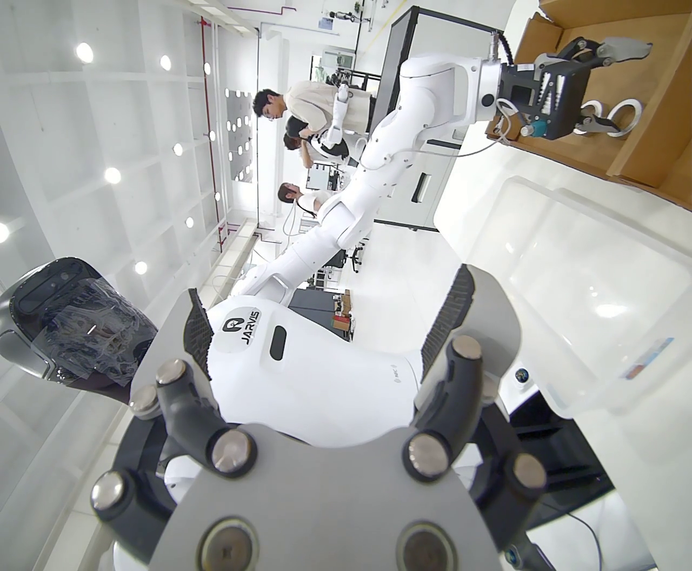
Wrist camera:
<question>From the camera's point of view, which is nearer: the point at (303, 72) or the point at (246, 237)?</question>
<answer>point at (303, 72)</answer>
<question>From the camera's point of view, which is nearer: the point at (106, 155) or the point at (141, 155)?</question>
<answer>point at (106, 155)</answer>
<question>From the camera's point of view, which is nearer: the point at (83, 453) or the point at (167, 192)?</question>
<answer>point at (83, 453)</answer>
